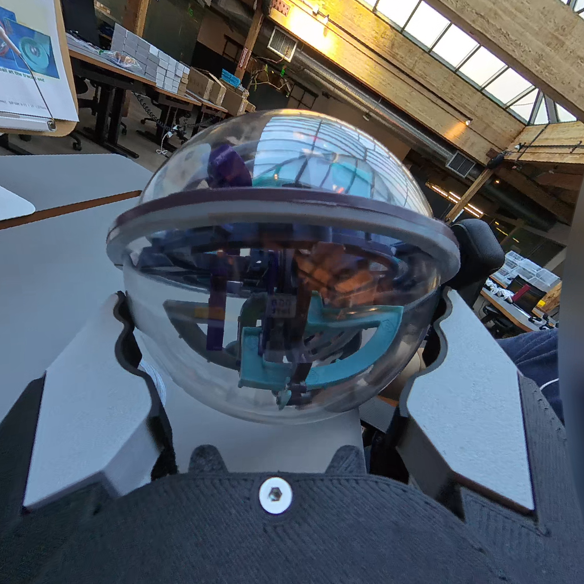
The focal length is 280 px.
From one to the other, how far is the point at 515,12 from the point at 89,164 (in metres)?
4.900

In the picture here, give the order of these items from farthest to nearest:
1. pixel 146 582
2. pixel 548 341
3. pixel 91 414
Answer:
1. pixel 548 341
2. pixel 91 414
3. pixel 146 582

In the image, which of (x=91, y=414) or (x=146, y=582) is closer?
(x=146, y=582)

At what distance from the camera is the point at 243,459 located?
294 millimetres

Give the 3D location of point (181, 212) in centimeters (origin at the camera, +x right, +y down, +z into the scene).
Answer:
(-3.1, -2.2, 7.8)

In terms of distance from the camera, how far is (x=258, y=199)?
2.94 inches

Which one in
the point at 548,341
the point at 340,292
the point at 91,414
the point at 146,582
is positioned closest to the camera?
the point at 146,582

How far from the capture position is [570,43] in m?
3.390

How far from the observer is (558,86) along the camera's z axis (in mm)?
3565

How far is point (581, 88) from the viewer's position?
355.5 centimetres

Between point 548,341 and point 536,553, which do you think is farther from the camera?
point 548,341

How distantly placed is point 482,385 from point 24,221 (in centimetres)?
56.7

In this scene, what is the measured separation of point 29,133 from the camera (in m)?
0.357

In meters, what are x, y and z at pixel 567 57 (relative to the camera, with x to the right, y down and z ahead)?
(3.203, -2.718, 3.445)

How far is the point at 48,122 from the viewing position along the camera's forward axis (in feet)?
1.179

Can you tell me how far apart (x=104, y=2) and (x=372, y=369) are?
702.5 centimetres

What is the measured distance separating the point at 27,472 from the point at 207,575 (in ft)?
0.147

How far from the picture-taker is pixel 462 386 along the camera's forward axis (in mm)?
75

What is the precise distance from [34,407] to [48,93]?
48.8 centimetres

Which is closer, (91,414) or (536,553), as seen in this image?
(536,553)

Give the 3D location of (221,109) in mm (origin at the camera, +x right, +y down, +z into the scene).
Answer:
(-1122, -2875, 4477)

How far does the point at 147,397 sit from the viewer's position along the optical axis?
0.071 meters

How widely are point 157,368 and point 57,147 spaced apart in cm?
295.0
